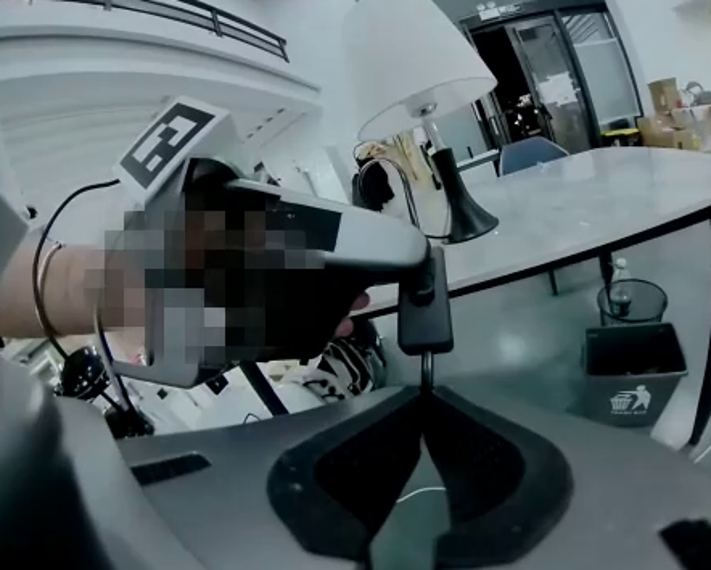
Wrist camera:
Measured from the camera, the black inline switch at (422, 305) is 0.12m away.
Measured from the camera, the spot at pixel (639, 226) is 0.13m away.
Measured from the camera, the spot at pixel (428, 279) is 0.12m away.
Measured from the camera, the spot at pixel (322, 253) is 0.11m away.
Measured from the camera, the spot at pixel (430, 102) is 0.28m away.
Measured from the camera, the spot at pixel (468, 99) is 0.28m away.
